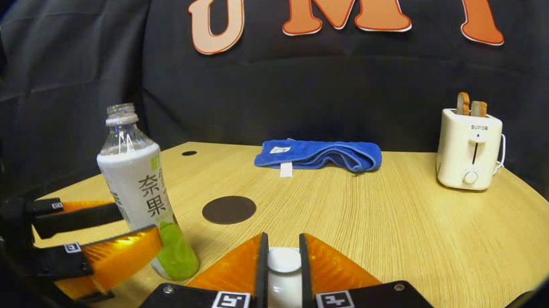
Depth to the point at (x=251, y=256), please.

11.7 cm

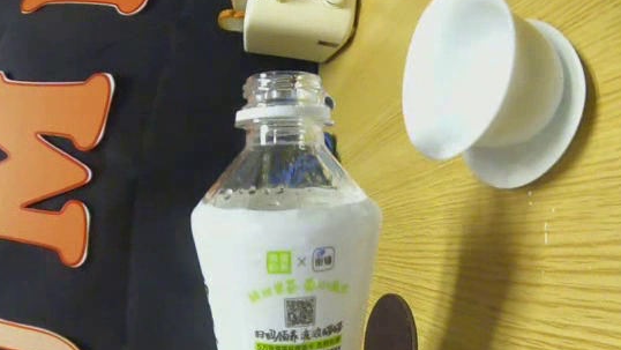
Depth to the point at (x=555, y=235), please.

12.3 cm

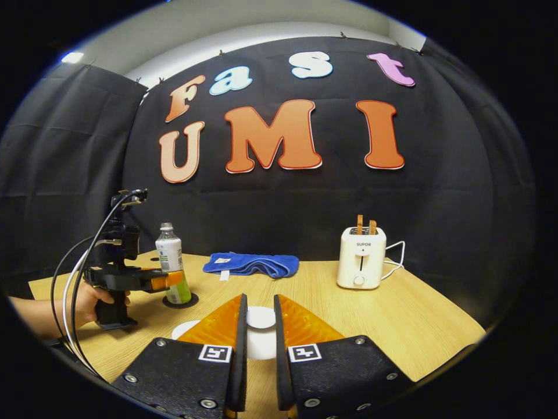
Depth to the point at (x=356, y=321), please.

27.6 cm

